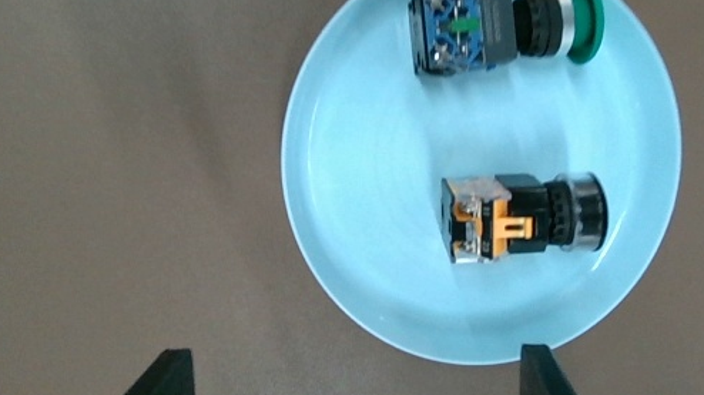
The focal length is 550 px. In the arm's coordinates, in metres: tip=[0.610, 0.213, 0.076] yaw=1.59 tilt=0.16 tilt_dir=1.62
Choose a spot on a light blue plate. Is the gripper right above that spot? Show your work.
Light blue plate: at (372, 131)
Where the gripper would land: (342, 278)
Error right in the image: about 0.016 m
Error up in the image: about 0.063 m
Image right, in the arm's axes = (cos(yaw), sin(yaw)) = (cos(1.59), sin(1.59)) = (-0.019, 1.000)
Image up, in the arm's axes = (-sin(yaw), cos(yaw)) = (-1.000, -0.019)
Move = error right * image right + error up * image up = 0.016 * (-0.019, 1.000) + 0.063 * (-1.000, -0.019) = (-0.063, 0.015) m
Goal = tip + move = (0.610, 0.213) + (-0.063, 0.015) = (0.547, 0.228) m
Distance to move = sqrt((-0.063)^2 + 0.015^2) = 0.065 m
Lined up (within 0.02 m)? 0.065 >= 0.02, so no
